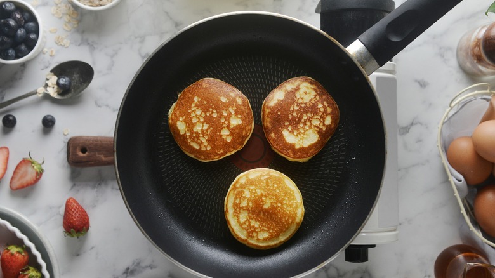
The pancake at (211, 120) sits 66.1cm from the camera.
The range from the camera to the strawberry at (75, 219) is 68.3cm.
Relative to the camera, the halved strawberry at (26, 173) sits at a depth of 69.1cm.
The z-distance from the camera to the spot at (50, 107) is 70.0cm.
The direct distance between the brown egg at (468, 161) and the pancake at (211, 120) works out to 26.3cm.
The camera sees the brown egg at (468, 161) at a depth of 65.9cm.
